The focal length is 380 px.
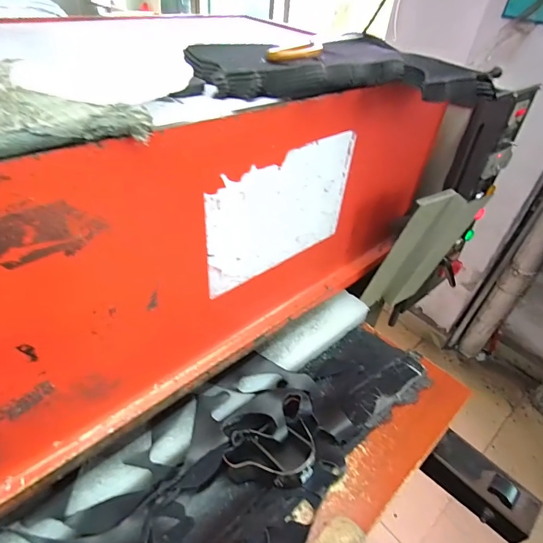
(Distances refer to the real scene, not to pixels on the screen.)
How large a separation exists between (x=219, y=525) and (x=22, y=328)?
32.0 cm

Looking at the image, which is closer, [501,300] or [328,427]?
[328,427]

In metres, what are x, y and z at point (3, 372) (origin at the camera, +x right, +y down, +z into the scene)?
(-0.236, 0.089, 0.333)

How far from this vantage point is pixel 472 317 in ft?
6.128

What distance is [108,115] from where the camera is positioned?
282mm

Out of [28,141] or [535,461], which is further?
[535,461]

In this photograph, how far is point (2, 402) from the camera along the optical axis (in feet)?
1.139

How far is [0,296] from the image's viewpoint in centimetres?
29.8

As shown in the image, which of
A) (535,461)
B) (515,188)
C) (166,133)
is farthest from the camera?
(535,461)

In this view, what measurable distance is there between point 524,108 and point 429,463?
657 millimetres

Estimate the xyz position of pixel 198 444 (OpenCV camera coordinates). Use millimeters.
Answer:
(-96, 225, 493)

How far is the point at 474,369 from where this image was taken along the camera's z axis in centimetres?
197.6

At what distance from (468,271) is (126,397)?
1673 millimetres

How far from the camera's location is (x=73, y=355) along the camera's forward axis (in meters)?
0.373

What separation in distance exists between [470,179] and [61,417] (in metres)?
0.791

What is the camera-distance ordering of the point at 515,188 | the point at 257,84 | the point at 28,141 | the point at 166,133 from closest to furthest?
the point at 28,141 → the point at 166,133 → the point at 257,84 → the point at 515,188

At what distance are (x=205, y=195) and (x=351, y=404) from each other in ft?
1.257

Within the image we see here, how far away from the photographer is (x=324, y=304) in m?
0.690

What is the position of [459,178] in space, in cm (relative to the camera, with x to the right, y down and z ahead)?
(35.9, -17.8, 71.9)

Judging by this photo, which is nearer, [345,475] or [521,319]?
[345,475]

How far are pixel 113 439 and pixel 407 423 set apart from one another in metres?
0.406

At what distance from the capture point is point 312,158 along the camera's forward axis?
0.472m

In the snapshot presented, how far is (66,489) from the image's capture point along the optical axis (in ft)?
1.443
